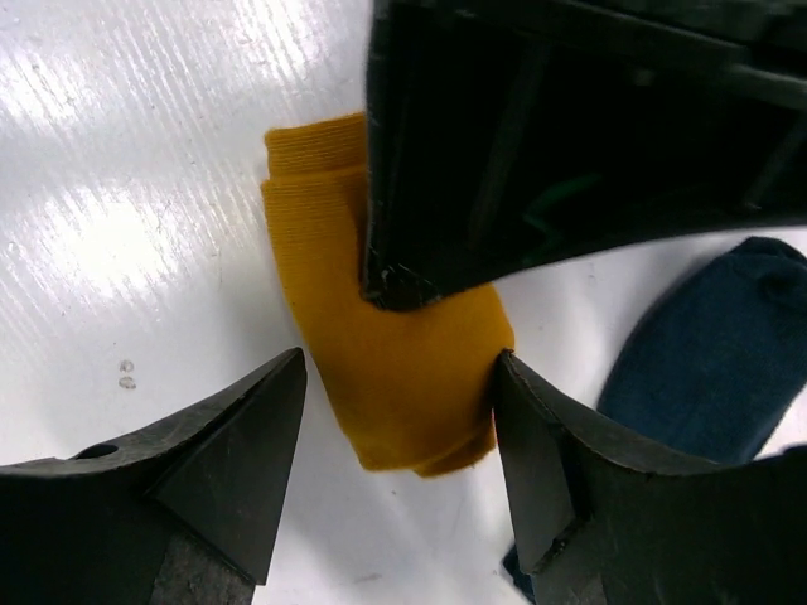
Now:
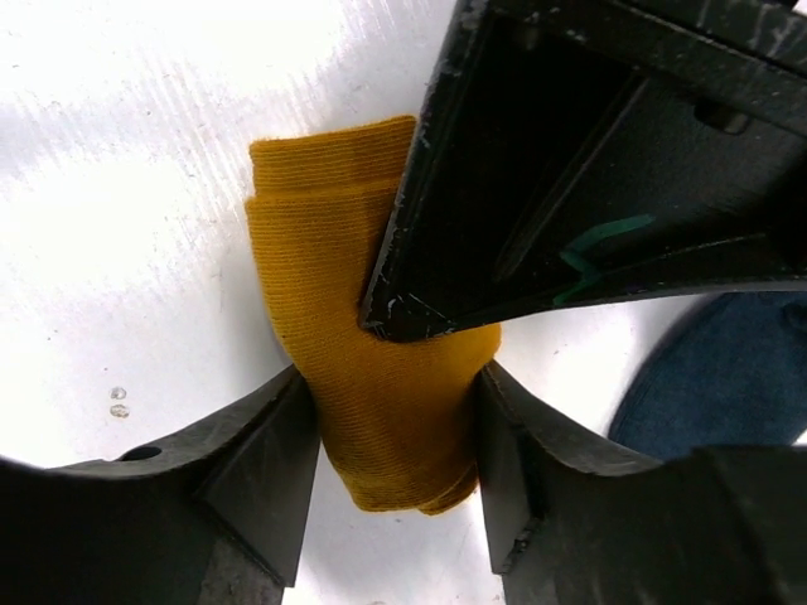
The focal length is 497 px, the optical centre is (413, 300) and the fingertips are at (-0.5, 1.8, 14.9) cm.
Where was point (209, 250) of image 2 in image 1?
[209, 231]
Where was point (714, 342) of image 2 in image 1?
[694, 315]
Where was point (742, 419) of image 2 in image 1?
[728, 392]
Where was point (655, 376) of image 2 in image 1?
[638, 349]
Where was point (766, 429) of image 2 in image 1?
[752, 401]
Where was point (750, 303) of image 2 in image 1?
[726, 275]
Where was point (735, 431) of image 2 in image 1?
[722, 404]
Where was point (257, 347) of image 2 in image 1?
[256, 321]
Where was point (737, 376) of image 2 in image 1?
[719, 349]
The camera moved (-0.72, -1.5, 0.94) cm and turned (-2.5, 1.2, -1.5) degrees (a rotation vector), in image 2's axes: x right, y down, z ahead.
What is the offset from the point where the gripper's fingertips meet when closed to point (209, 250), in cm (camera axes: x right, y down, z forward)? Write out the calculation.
Same point in image 1: (209, 231)
Lens distortion: small
Without the rotation = (209, 231) rotated by (2.5, -1.2, 1.5) degrees = (197, 202)
Parallax in y = 202 - 250 = -48 px
Pixels from centre = 202 - 300 = -98 px
Depth = (focal length * move down - pixels from centre * move ahead) / parallax = (497 * (-1.5) - (-98) * 0.94) / (-48) = (-745.5 - (-92.12)) / (-48) = -653.38 / (-48) = 13.6 cm
Right of the camera = (x - centre x) * depth / focal length = (209 - 413) * 13.6 / 497 = -5.6 cm
Down from the camera = (y - centre y) * depth / focal length = (250 - 300) * 13.6 / 497 = -1.4 cm
From the fingertips = (right, down, depth) - fingertips = (-5.6, -1.4, 13.6) - (-0.5, 1.8, 14.9) = (-5.1, -3.2, -1.3) cm
Between the fingers? no
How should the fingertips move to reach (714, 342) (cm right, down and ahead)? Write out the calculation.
Same point in image 1: (694, 315)
Lens distortion: small
Without the rotation = (694, 315) rotated by (2.5, -1.2, 1.5) degrees = (680, 300)
Parallax in y = 300 - 342 = -42 px
Pixels from centre = 300 - 300 = 0 px
Depth = (focal length * move down - pixels from centre * move ahead) / parallax = (497 * (-1.5) - 0 * 0.94) / (-42) = (-745.5 - 0) / (-42) = -745.5 / (-42) = 17.8 cm
Right of the camera = (x - centre x) * depth / focal length = (714 - 413) * 17.8 / 497 = 10.8 cm
Down from the camera = (y - centre y) * depth / focal length = (342 - 300) * 17.8 / 497 = 1.5 cm
From the fingertips = (right, down, depth) - fingertips = (10.8, 1.5, 17.8) - (-0.5, 1.8, 14.9) = (11.3, -0.3, 2.9) cm
Between the fingers? no
